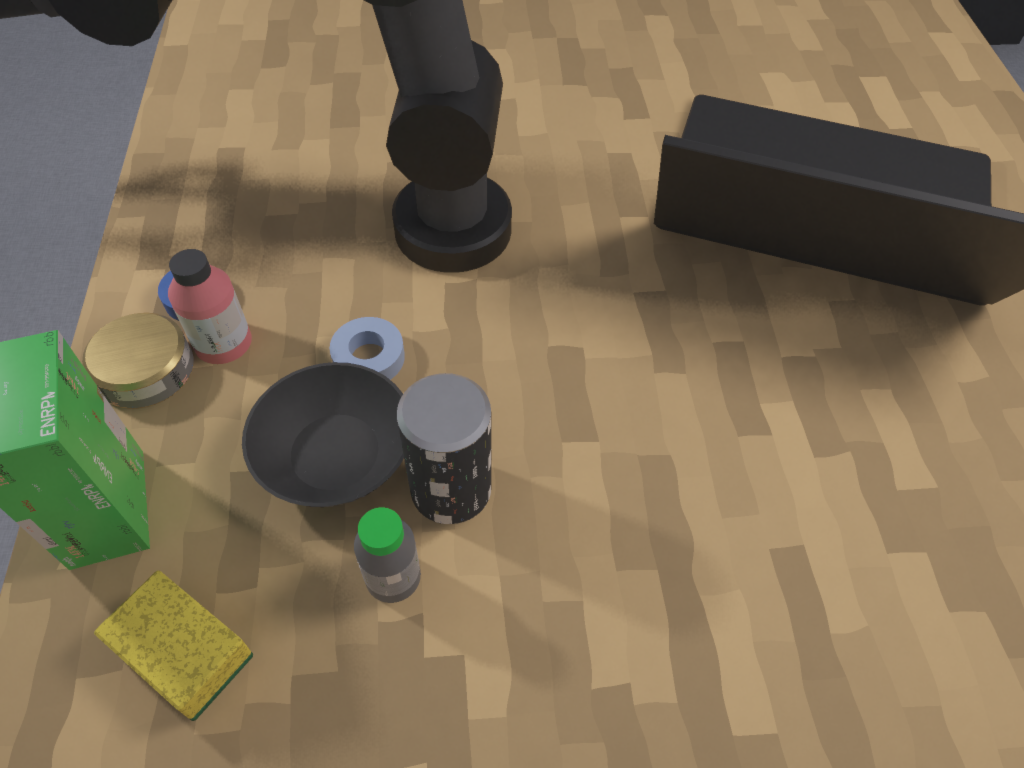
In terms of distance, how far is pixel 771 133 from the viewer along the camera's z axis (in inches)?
36.24

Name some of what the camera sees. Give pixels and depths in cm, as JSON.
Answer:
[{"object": "sponge", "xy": [175, 645], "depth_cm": 55.9}]

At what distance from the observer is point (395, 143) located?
0.690 metres

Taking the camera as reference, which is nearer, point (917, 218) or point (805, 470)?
point (917, 218)

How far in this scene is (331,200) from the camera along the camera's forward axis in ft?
2.829

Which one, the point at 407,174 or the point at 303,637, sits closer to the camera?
the point at 303,637

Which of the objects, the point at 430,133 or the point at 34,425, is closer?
the point at 34,425

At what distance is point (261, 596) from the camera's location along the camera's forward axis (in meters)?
0.615

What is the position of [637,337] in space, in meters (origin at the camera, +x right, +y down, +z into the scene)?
(0.118, -0.044, 0.764)

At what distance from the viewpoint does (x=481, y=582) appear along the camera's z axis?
0.625 m

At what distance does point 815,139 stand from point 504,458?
535 mm

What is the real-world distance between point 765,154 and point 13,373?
2.457 feet

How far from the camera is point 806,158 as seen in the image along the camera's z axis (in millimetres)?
897

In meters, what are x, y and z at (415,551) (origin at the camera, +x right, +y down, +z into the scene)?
(-0.069, 0.120, 0.584)

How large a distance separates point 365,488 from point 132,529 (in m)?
0.173

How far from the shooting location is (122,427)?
0.642m

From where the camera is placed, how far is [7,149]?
219.8 cm

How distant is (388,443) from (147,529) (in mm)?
198
